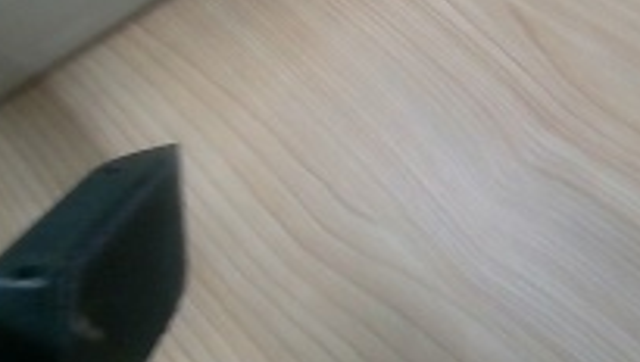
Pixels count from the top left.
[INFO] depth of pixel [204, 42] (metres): 0.26
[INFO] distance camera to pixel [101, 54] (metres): 0.27
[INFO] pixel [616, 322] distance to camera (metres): 0.18
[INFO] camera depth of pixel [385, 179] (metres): 0.22
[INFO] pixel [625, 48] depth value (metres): 0.23
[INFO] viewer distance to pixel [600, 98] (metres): 0.22
